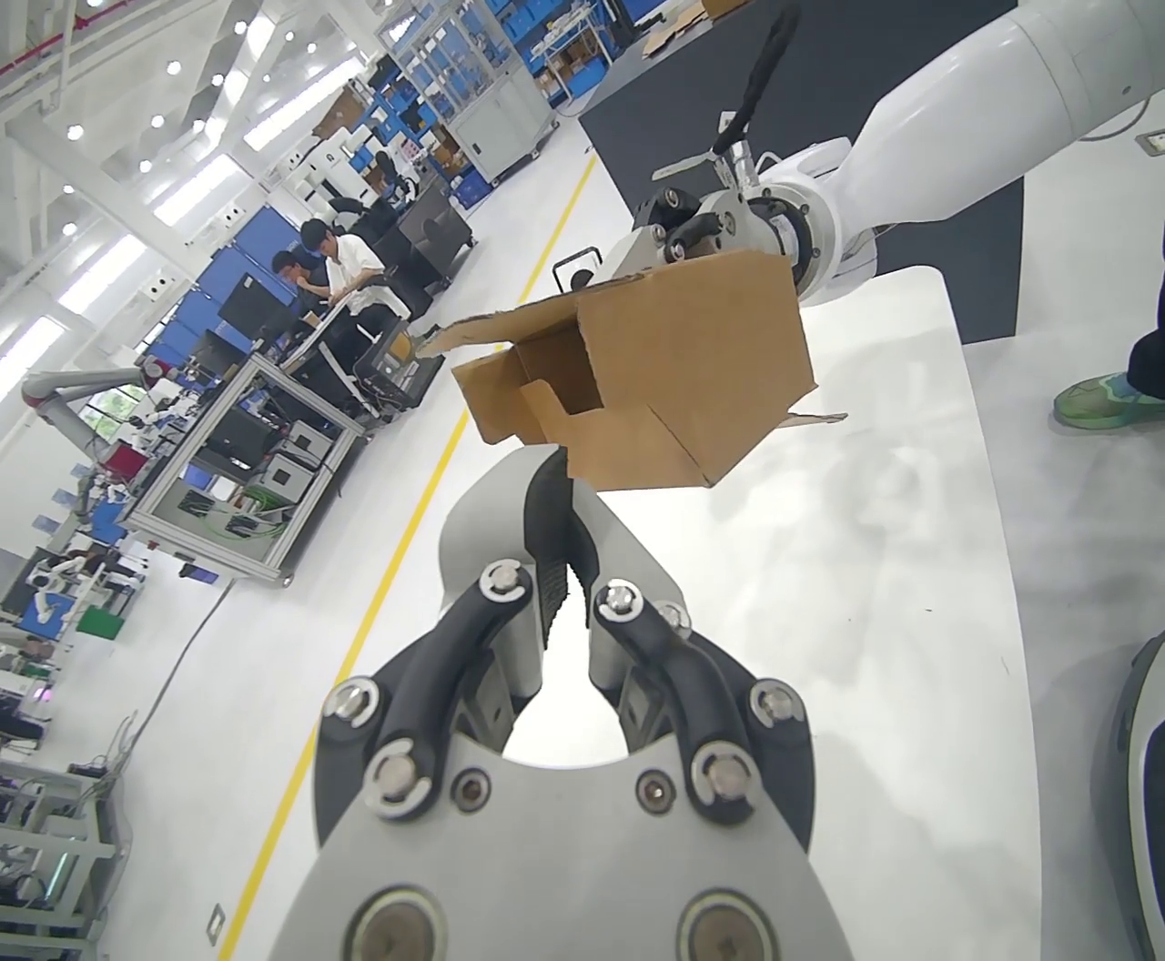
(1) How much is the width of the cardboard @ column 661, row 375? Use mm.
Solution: 80 millimetres.
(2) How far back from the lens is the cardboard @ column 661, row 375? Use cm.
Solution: 15.4 centimetres.
